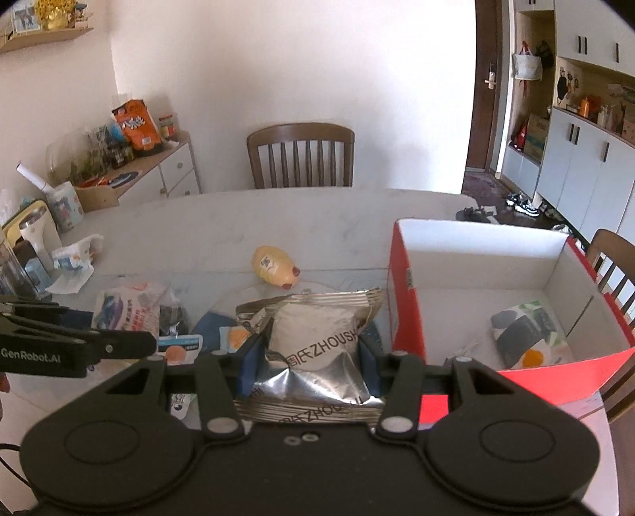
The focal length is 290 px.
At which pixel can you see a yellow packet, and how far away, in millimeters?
[276, 266], 396 millimeters

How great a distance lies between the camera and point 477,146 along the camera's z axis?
2.60 meters

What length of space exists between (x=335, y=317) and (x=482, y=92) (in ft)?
10.69

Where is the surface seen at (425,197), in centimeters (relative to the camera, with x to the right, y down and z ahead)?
(26.2, -16.5, 62.4)

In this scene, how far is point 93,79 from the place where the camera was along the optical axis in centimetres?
81.3

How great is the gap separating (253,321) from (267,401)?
4.6 centimetres

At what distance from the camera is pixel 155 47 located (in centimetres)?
88.6

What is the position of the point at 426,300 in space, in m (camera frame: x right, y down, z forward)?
(0.158, 0.041, 0.380)

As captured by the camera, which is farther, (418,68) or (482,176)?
(482,176)

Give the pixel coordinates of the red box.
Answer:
(405,306)

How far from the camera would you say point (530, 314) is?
0.28 metres

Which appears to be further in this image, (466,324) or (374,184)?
(374,184)

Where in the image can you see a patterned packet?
(528, 341)

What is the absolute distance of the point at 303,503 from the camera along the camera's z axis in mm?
36

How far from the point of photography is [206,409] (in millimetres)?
61

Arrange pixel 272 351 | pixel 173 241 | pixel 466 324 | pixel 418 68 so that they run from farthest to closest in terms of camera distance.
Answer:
1. pixel 418 68
2. pixel 173 241
3. pixel 466 324
4. pixel 272 351

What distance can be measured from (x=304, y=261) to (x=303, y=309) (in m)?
0.33

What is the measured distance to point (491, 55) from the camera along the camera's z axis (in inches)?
75.64

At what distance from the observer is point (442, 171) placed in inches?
49.36

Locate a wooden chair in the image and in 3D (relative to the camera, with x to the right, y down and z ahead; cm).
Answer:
(301, 157), at (-4.0, -50.0, 124.1)

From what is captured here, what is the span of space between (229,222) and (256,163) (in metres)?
0.73
